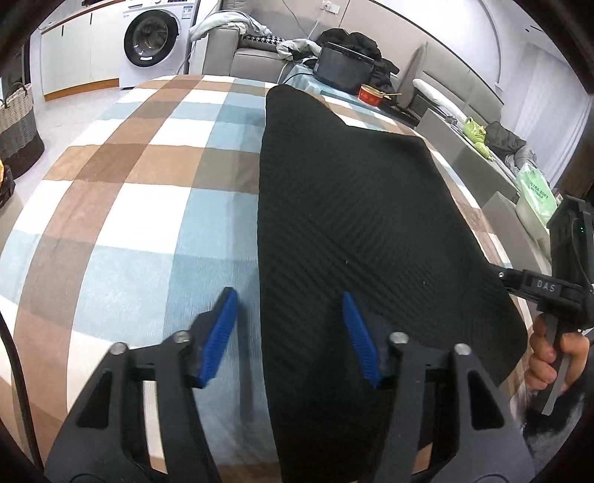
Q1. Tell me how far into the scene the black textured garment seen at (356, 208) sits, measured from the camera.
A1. ~167 mm

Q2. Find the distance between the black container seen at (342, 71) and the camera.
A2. ~841 mm

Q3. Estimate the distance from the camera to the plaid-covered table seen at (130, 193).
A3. ~149 mm

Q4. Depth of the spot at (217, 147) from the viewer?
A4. ~213 mm

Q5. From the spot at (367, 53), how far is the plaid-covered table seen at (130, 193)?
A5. ~1553 mm

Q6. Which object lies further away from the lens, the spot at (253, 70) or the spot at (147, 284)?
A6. the spot at (253, 70)

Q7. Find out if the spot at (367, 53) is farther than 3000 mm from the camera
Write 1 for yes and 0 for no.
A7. 0

